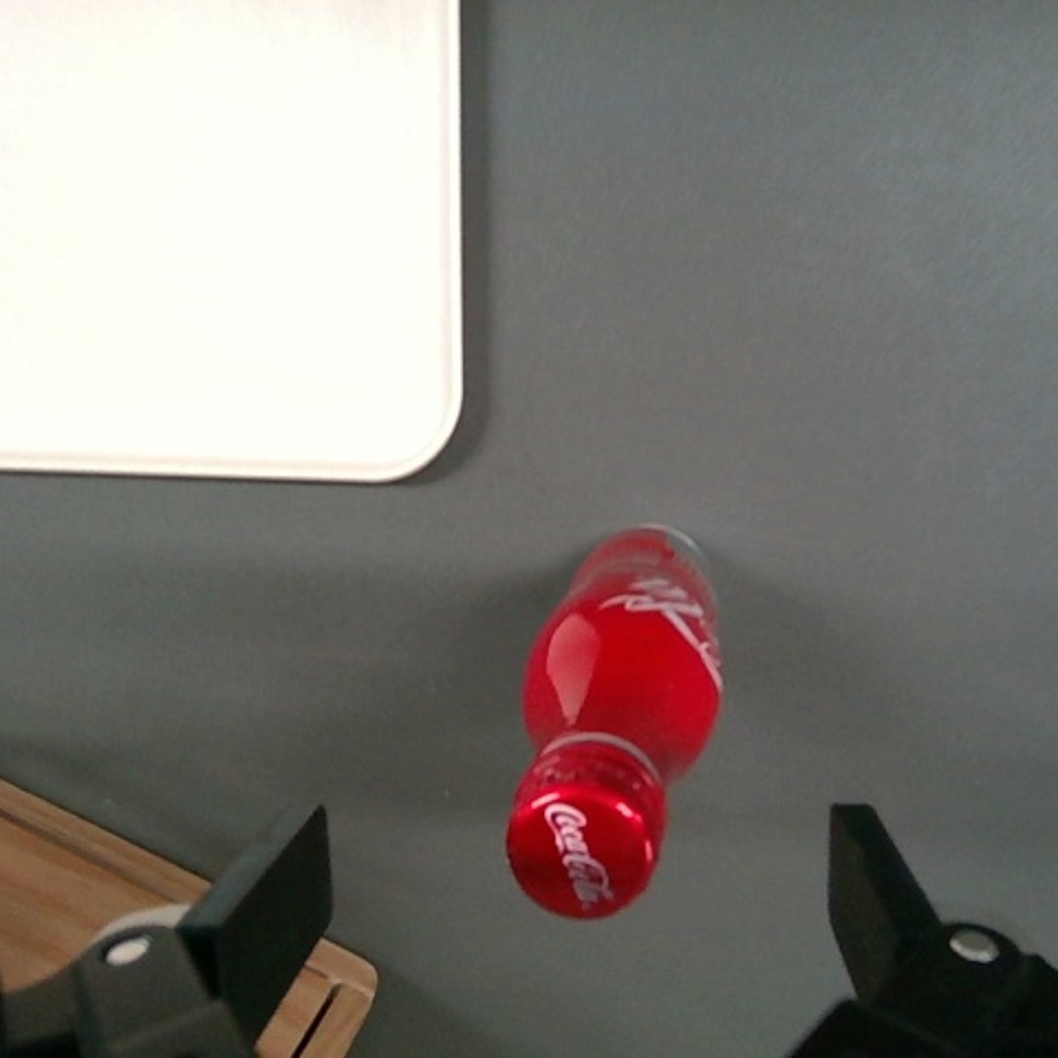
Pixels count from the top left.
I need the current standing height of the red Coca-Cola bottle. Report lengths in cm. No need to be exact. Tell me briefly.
It's 18 centimeters tall.
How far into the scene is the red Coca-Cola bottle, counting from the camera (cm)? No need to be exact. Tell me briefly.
I'd say 20 centimeters.
